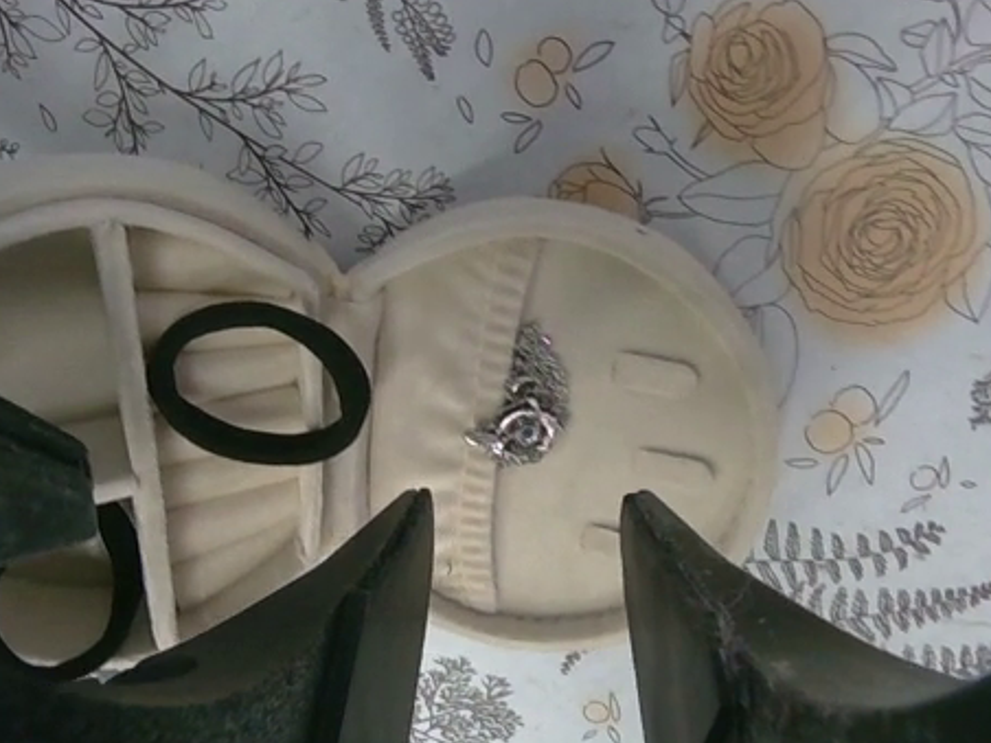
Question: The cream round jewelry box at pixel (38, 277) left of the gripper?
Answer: Yes

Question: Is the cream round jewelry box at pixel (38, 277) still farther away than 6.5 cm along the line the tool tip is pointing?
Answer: No

